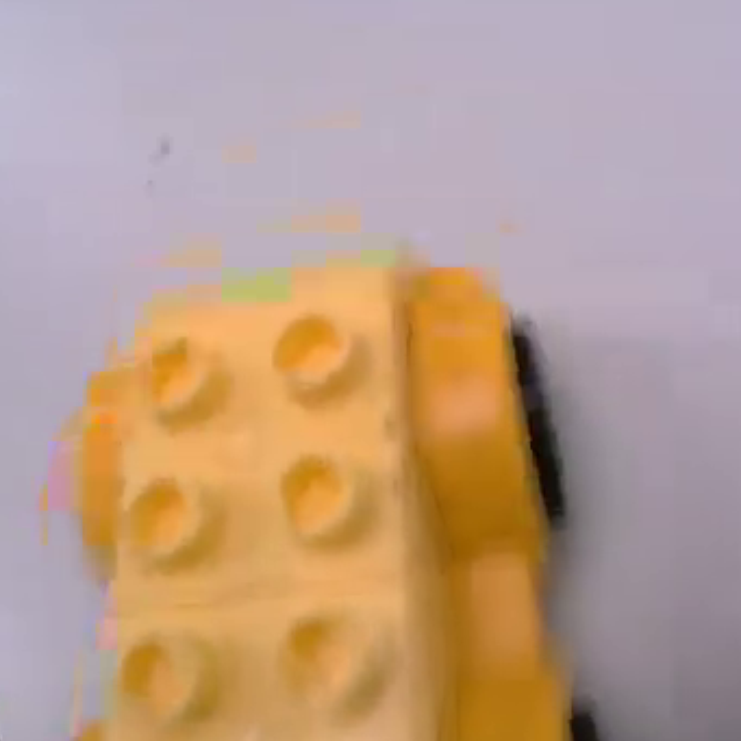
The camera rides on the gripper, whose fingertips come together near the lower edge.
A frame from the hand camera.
Before grasping the taxi at pixel (277, 605), what lateral and vertical alignment move is needed? Round it. Spell it out.
Answer:
left one centimetre, then up two centimetres
Depth estimate for the taxi at pixel (277, 605), please. Round it. Spell it out.
Answer:
eight centimetres
